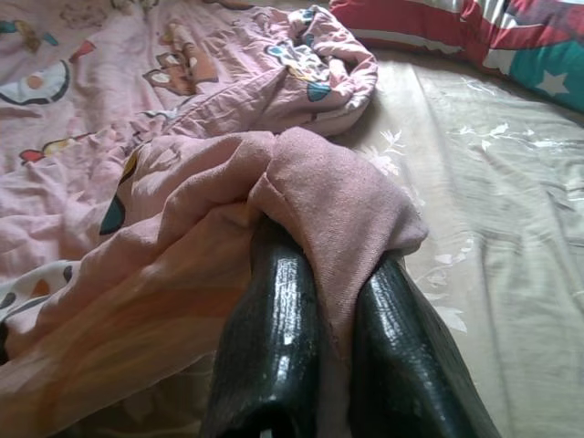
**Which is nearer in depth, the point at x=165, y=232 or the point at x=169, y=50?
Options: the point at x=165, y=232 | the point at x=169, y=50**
the point at x=165, y=232

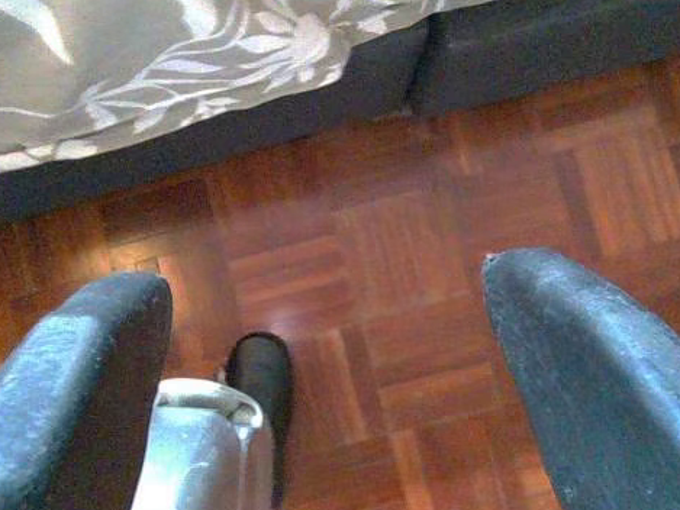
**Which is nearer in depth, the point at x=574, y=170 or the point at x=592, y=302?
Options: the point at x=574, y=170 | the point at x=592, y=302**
the point at x=592, y=302

